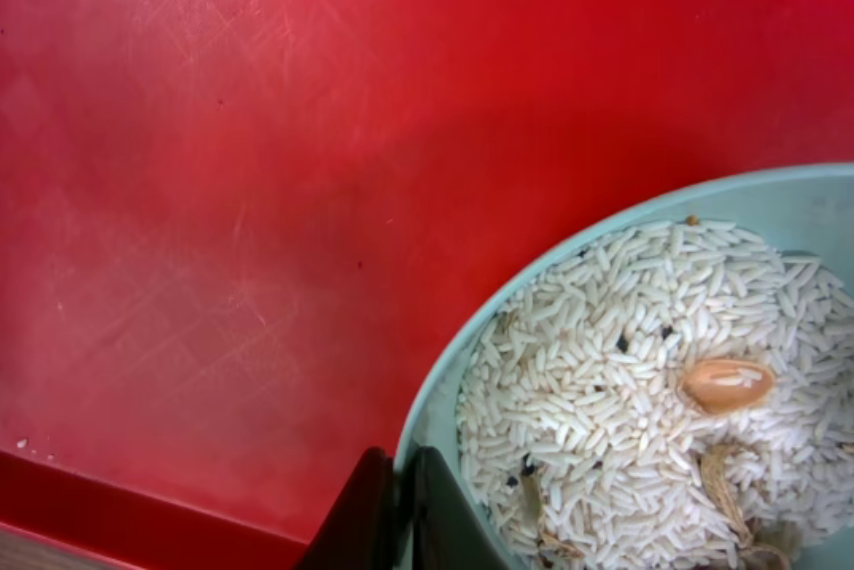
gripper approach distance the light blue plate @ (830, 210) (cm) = 1.8
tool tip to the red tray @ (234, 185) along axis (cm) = 5.1
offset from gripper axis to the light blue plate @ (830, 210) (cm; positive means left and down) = (-7.7, -4.4)
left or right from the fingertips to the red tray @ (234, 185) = left
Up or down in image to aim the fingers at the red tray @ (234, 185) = up
